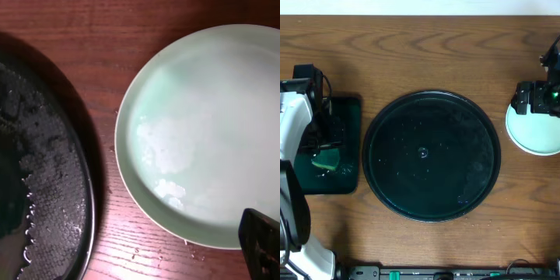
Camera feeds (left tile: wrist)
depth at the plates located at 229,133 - 23.9 centimeters
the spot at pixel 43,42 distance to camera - 25.4 centimeters
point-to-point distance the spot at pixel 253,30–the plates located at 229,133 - 8.6 centimeters
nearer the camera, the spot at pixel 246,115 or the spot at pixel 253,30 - the spot at pixel 253,30
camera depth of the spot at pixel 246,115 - 23.4 centimeters
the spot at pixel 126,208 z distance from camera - 26.4 centimeters
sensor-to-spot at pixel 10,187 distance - 27.3 centimeters
